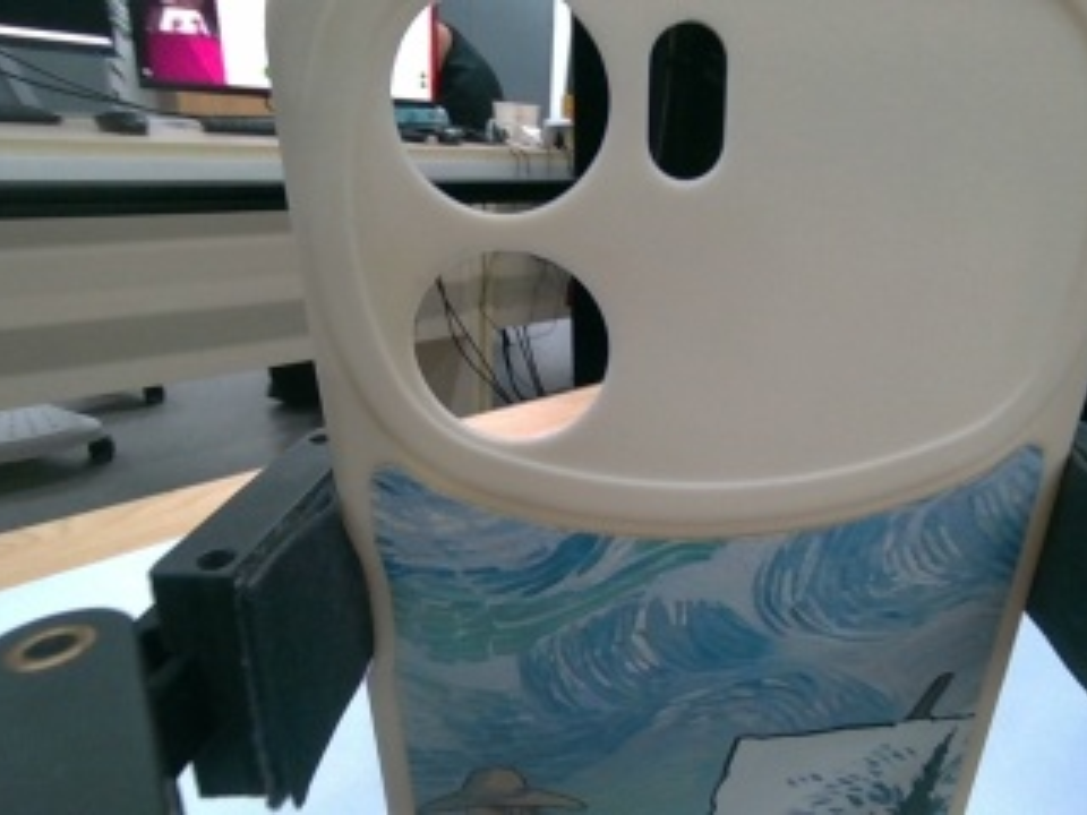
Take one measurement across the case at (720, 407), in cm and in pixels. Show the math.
Actual span: about 7.0 cm
Edges: (327, 407), (1078, 407)
Span in the image = 1078 - 327 = 751 px
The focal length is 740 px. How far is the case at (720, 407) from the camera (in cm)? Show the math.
Distance = focal length * actual span / span in the image = 740 * 7.0 / 751 = 6.9 cm
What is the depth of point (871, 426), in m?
0.068
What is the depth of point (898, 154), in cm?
6.1
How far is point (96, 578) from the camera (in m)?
0.358
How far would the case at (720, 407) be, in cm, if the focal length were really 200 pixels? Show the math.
Distance = focal length * actual span / span in the image = 200 * 7.0 / 751 = 1.9 cm
